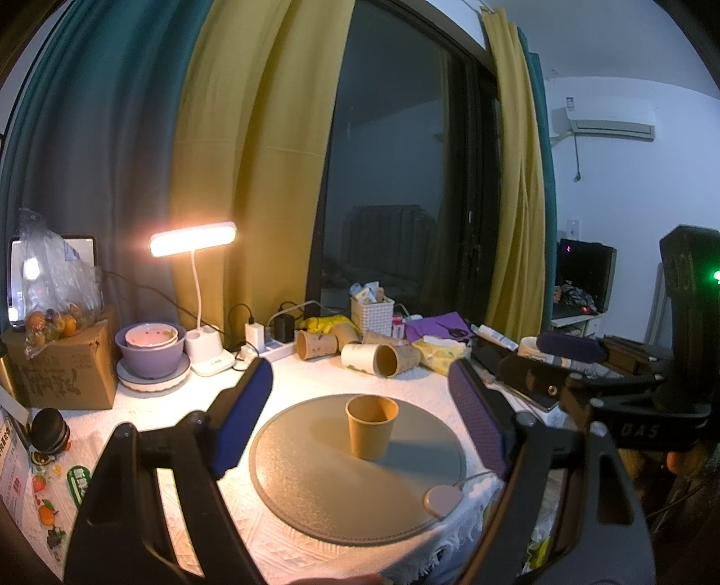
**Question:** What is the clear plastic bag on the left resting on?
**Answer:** A cardboard box

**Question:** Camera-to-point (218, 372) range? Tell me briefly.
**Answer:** Depth: 52.4 centimetres.

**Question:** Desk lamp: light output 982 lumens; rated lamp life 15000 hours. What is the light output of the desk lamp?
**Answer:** 982 lumens

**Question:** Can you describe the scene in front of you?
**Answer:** I see a table covered with a white cloth, lit by a white desk lamp, with paper cups, stacked bowls, a cardboard box and assorted small items around its edges. Behind it are yellow and teal curtains and a dark window, and an air conditioner hangs on the wall to the right.

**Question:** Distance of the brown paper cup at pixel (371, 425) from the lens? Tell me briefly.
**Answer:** About 31.4 centimetres.

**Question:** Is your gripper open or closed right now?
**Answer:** My gripper is open, with its two jaws spread wide apart.

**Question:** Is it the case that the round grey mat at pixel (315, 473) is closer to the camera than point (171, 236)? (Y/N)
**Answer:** Y

